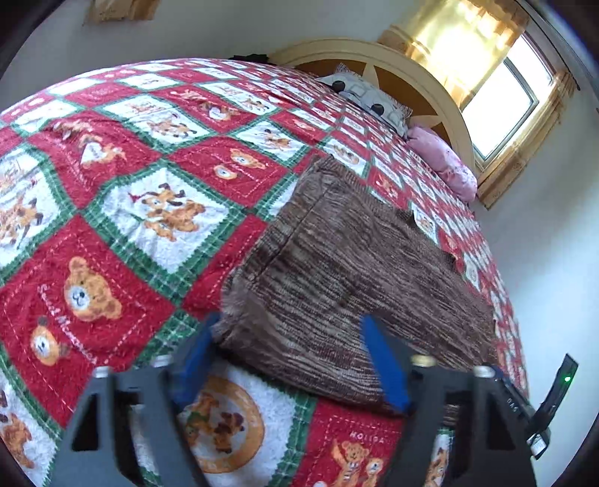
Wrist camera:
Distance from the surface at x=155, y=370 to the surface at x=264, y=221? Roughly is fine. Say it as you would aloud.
one hundred thirty-three millimetres
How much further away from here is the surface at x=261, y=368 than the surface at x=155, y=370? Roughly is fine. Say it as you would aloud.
forty-three millimetres
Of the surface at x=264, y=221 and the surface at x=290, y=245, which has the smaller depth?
the surface at x=290, y=245
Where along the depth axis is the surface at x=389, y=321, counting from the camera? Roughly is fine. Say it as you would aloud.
one hundred sixty-six millimetres
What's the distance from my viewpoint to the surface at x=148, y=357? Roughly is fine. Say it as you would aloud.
eighty-three millimetres
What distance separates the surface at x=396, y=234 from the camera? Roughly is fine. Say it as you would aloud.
two hundred forty-eight millimetres
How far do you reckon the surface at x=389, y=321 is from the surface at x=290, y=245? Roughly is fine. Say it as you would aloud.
one hundred one millimetres
